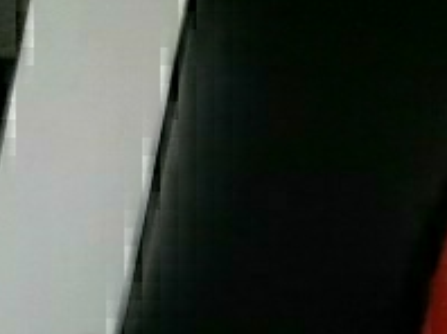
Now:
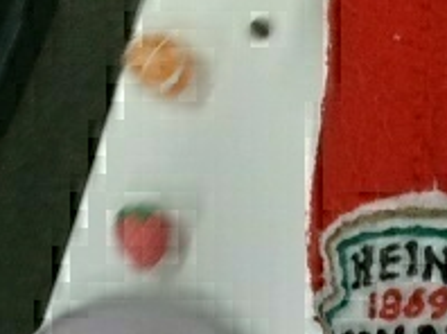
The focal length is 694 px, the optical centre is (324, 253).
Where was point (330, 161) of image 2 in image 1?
moved
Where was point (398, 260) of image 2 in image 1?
moved
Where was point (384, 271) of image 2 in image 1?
moved
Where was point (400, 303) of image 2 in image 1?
moved
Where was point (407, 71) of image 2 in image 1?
moved
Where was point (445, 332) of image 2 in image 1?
moved
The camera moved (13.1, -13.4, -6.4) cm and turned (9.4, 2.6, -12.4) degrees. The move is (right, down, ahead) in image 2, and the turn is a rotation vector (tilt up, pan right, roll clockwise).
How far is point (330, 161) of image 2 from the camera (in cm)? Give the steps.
Match in image 1: it moved, so can't triangulate
Depth by eye ≈ 14.6 cm
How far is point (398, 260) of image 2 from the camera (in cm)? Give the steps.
Match in image 1: it moved, so can't triangulate
Depth by eye ≈ 14.0 cm
